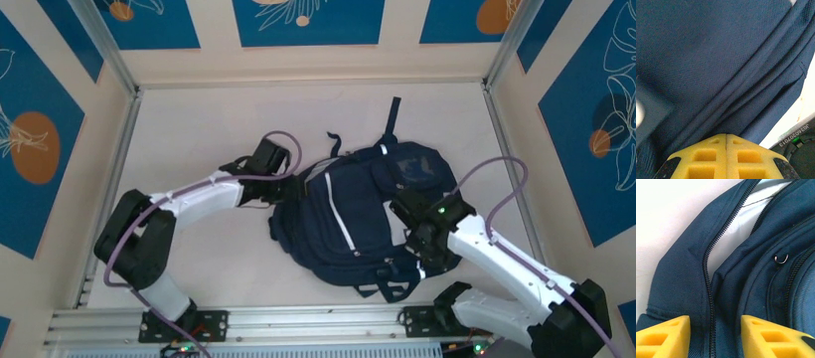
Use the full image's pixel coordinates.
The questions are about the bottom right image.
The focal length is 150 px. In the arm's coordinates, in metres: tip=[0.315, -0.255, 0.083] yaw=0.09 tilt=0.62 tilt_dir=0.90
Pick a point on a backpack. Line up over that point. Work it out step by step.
Backpack: at (679, 283)
Going straight down, the gripper lands at: (714, 321)
Offset right in the image ≈ -0.017 m
Offset up in the image ≈ 0.023 m
Image right, in the arm's axes = (cos(yaw), sin(yaw)) = (cos(0.09), sin(0.09)) = (0.996, 0.090)
Image up, in the arm's axes = (-sin(yaw), cos(yaw)) = (-0.090, 0.996)
Move = offset right × image right + offset up × image up = -0.017 × (0.996, 0.090) + 0.023 × (-0.090, 0.996) = (-0.019, 0.021) m
Goal = tip + move = (0.315, -0.255) + (-0.019, 0.021) = (0.296, -0.234) m
Distance to move = √((-0.019)² + 0.021²) = 0.028 m
Lined up before the move (within 0.02 m)? 0.028 ≥ 0.02, so no
